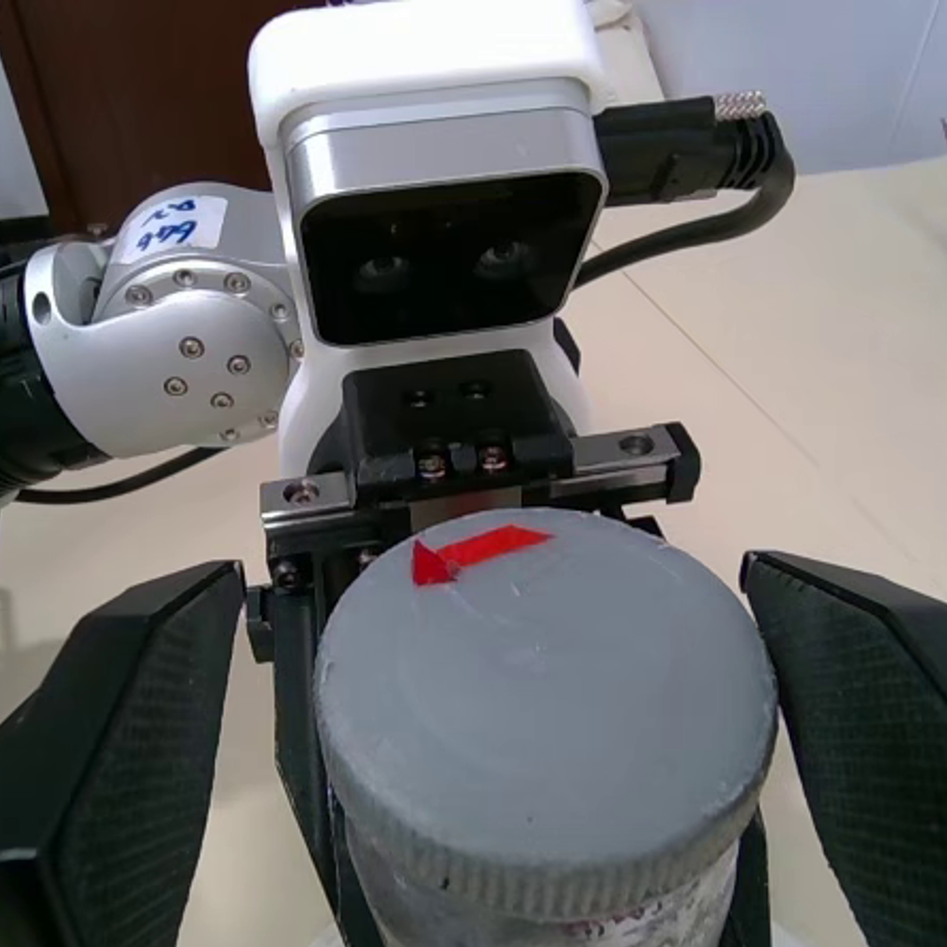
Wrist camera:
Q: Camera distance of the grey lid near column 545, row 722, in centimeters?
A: 8.4
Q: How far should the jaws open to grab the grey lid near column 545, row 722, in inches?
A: 1.8
